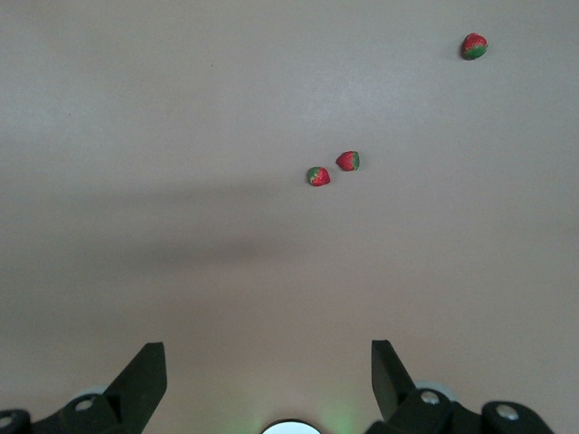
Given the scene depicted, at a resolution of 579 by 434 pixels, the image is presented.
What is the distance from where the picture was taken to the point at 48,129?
0.572 metres

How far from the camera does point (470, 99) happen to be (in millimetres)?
555

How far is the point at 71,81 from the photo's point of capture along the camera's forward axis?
21.81 inches

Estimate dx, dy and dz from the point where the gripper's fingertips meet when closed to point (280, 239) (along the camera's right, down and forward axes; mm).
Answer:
(-8, -23, 452)

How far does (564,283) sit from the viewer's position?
2.057 ft

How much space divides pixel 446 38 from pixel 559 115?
224mm

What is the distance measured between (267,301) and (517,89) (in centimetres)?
54.8

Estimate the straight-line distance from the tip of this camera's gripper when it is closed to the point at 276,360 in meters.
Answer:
0.553

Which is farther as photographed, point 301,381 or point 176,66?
point 301,381

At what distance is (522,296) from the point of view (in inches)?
24.99

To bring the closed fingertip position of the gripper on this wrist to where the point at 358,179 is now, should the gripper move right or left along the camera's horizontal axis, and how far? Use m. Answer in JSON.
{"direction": "right", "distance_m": 0.123}

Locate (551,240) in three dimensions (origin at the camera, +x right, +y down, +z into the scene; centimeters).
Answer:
(45.5, 4.0, 60.8)

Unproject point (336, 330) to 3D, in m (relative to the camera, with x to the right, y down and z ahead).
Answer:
(0.085, 0.210, 0.656)

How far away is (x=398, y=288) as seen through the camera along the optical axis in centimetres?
63.6

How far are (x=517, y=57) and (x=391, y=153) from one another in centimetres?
23.9

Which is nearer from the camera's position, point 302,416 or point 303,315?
point 303,315

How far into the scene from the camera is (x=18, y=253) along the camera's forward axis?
2.047 feet

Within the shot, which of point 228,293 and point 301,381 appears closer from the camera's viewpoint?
point 228,293

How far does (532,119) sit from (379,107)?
0.818 feet

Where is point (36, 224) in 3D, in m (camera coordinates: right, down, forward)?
(-0.450, 0.011, 0.612)

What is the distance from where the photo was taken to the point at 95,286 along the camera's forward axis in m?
0.639

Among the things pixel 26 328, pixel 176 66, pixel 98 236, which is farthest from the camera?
pixel 26 328

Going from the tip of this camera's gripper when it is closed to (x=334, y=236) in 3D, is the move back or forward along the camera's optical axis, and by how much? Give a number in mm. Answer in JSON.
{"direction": "forward", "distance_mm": 450}

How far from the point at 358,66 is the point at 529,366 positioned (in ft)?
2.122

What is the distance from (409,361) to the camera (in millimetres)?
671

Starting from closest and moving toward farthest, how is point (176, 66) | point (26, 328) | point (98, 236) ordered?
point (176, 66) → point (98, 236) → point (26, 328)

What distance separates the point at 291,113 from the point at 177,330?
0.449m
